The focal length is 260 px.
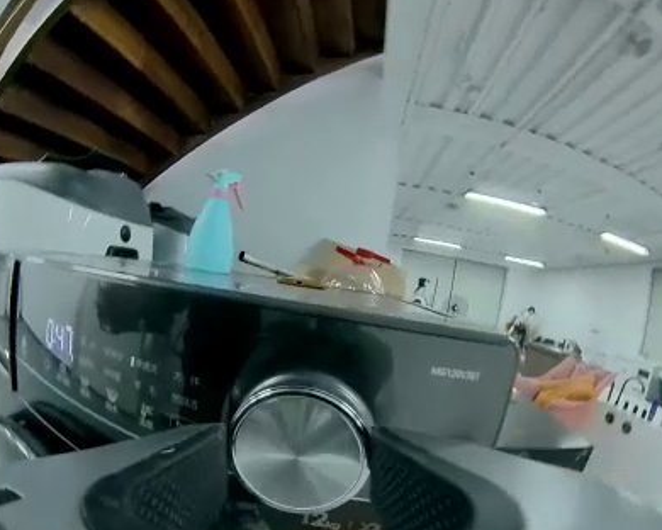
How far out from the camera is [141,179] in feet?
5.37

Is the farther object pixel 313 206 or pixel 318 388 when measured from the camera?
pixel 313 206

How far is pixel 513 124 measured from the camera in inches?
85.94

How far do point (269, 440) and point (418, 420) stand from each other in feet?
0.22

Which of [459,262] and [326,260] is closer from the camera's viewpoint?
[326,260]

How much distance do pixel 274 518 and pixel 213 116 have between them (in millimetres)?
2130

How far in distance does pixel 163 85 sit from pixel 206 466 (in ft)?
5.76

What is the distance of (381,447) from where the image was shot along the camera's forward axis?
78 mm

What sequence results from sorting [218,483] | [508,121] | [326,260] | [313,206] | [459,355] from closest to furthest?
[218,483]
[459,355]
[326,260]
[313,206]
[508,121]

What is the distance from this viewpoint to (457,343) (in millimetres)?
109

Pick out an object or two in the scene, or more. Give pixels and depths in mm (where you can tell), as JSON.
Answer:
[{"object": "dial", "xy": [301, 444], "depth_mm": 83}, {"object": "teal spray bottle", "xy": [213, 231], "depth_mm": 399}, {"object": "lit digits", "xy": [58, 338]}]

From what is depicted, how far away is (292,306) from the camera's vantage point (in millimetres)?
114

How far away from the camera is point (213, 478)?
0.07 metres

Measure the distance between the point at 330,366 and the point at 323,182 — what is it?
1716 mm

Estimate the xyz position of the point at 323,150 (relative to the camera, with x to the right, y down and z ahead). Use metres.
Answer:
(-0.043, -0.793, 1.708)

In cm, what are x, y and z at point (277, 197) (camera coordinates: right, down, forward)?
(-35.4, -45.8, 168.1)

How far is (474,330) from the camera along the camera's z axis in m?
0.11

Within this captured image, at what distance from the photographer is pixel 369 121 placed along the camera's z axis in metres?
1.74
